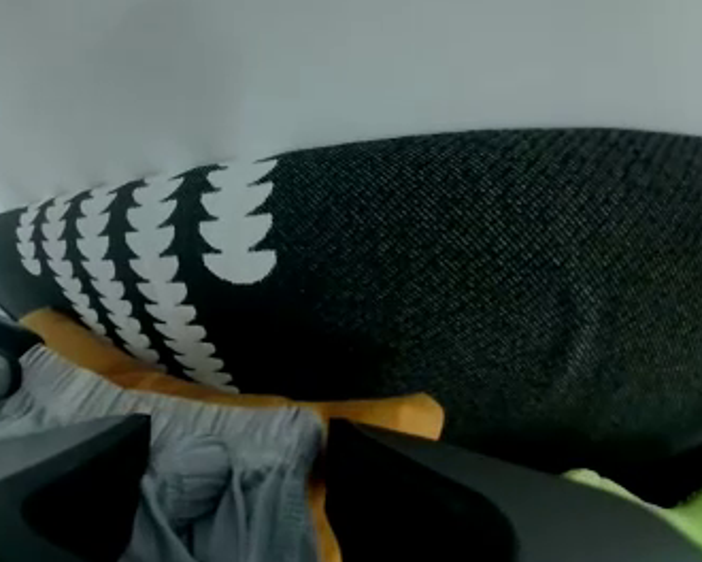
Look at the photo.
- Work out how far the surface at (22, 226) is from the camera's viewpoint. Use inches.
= 8.3
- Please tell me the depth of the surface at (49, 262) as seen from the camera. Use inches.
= 8.1
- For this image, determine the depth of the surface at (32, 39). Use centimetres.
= 9.8
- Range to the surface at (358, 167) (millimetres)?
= 146
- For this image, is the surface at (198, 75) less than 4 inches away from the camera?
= No
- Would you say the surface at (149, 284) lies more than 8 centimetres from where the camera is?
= Yes
